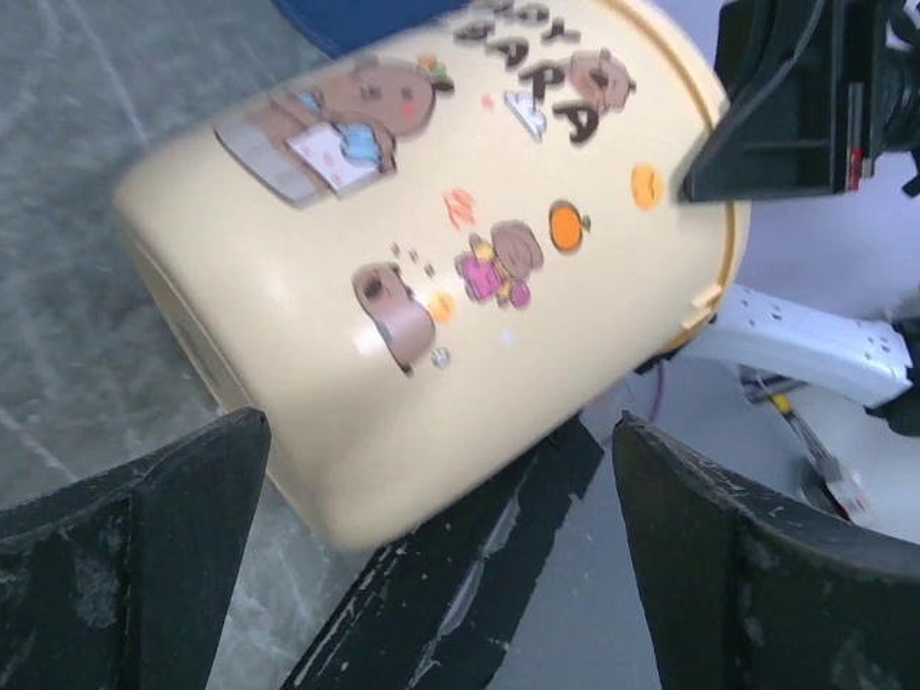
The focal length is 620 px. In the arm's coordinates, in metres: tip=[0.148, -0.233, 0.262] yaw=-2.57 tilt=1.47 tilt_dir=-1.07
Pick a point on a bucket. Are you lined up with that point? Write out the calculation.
Bucket: at (430, 259)
Spot straight below the gripper: (159, 585)
Error right in the picture ~ 0.018 m
Error up in the picture ~ 0.083 m
Picture right, in the arm's axes = (cos(yaw), sin(yaw)) = (cos(-2.57), sin(-2.57)) = (-0.841, -0.541)
Picture up, in the arm's axes = (-sin(yaw), cos(yaw)) = (0.541, -0.841)
Move = error right * picture right + error up * picture up = 0.018 * (-0.841, -0.541) + 0.083 * (0.541, -0.841) = (0.030, -0.080) m
Goal = tip + move = (0.148, -0.233) + (0.030, -0.080) = (0.178, -0.313) m
Distance to move = sqrt(0.030**2 + (-0.080)**2) = 0.085 m
Lined up (within 0.02 m)? 0.085 >= 0.02, so no
